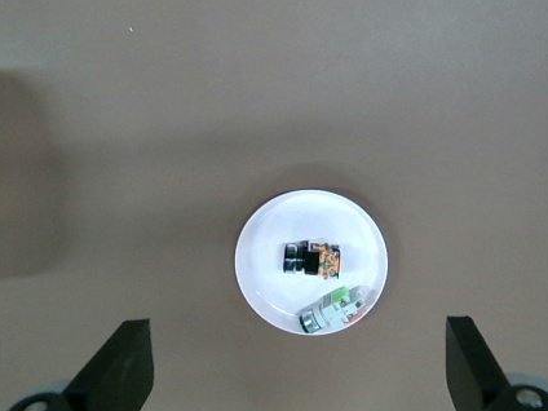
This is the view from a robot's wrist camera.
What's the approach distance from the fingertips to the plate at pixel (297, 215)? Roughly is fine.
About 44 centimeters.
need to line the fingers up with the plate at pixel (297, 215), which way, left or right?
My answer: left.
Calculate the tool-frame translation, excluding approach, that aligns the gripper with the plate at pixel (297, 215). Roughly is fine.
Move the gripper 3 centimeters left and 8 centimeters down.
